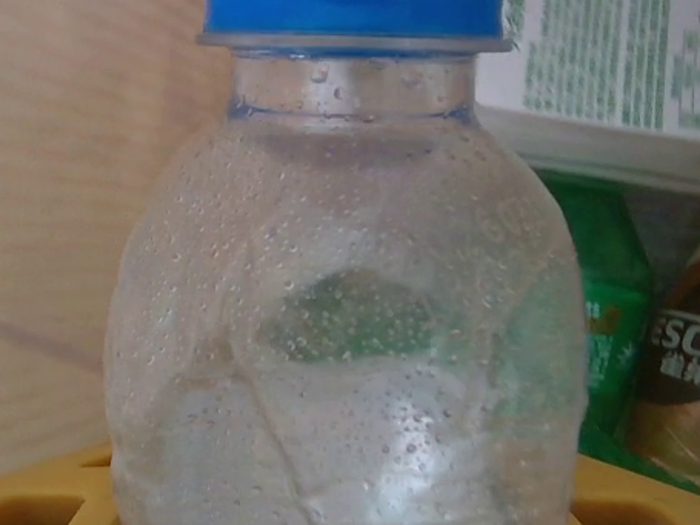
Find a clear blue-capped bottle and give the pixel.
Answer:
(342, 337)

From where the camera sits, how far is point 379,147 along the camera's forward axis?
0.196 ft

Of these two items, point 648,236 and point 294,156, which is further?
point 648,236

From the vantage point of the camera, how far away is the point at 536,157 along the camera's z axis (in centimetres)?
18.6

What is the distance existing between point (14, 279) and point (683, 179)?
184 mm

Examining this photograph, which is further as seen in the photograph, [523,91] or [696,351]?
[696,351]

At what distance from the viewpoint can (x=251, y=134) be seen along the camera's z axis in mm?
62

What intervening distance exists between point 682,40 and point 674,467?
125mm

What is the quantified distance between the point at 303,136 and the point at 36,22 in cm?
9.2

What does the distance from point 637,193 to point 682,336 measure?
4.8 cm

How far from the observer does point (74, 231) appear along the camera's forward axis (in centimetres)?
13.8

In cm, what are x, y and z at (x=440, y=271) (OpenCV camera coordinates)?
(0.8, 0.1, 5.7)

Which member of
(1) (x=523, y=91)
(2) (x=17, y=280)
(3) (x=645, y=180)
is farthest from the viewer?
(3) (x=645, y=180)

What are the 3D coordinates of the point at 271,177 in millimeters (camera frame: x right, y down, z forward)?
(-8, -8, 60)

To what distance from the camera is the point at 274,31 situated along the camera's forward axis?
0.05 meters

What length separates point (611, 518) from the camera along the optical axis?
7.4cm

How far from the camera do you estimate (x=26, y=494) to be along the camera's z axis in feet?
0.23

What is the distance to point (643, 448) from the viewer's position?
20.0 centimetres
